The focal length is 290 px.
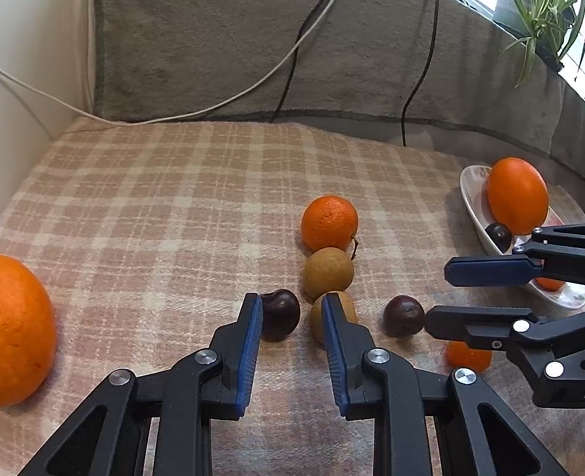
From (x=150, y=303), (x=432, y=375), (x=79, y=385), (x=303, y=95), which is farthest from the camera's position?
(x=303, y=95)

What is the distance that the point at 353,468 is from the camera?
0.317 feet

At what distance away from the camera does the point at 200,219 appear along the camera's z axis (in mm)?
181

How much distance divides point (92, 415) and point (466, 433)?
0.092 meters

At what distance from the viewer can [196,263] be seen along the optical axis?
0.158 metres

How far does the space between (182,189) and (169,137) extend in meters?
0.077

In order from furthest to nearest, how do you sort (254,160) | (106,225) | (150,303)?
(254,160)
(106,225)
(150,303)

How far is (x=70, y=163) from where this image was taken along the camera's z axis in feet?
0.628

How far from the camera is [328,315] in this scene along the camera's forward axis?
10.6 cm

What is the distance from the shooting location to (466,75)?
267 millimetres

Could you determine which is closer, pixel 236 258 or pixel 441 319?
pixel 441 319

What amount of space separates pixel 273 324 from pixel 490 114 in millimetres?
400

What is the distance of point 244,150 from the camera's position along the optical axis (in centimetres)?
24.1

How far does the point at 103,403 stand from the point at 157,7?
30.3cm

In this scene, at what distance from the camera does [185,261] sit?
6.17 inches

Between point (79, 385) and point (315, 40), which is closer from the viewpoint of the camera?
point (79, 385)

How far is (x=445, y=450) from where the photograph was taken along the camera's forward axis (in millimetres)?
53

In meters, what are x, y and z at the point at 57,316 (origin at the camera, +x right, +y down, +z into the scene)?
(-0.128, 0.044, 0.115)

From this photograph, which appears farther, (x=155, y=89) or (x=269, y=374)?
(x=155, y=89)

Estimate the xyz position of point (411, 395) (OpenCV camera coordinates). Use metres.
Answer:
(0.030, 0.041, 0.062)

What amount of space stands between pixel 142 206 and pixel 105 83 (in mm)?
183

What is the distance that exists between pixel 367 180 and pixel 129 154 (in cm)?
21.1

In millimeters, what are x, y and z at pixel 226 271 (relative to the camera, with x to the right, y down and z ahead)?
(-37, 19, 159)
